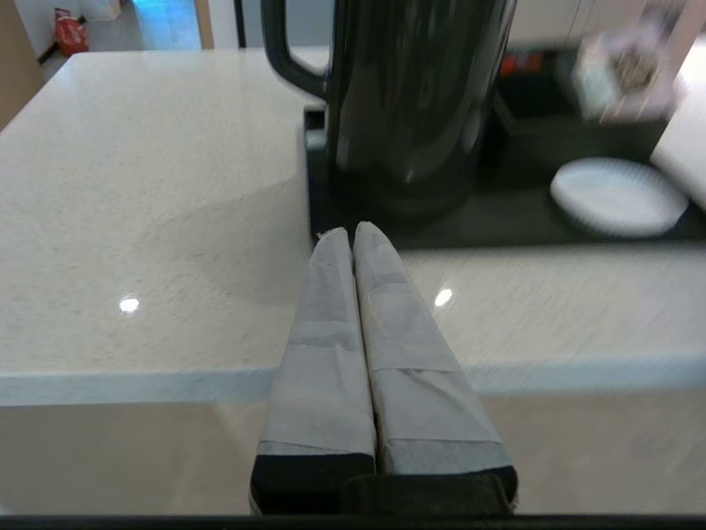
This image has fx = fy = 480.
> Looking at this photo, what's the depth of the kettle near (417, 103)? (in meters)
about 0.350 metres
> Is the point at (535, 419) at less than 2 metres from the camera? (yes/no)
yes
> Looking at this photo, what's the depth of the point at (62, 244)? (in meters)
about 0.399 metres
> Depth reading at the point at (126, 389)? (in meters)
about 0.317 metres
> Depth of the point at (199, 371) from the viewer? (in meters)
about 0.318 metres
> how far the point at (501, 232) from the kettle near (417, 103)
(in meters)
about 0.139 metres
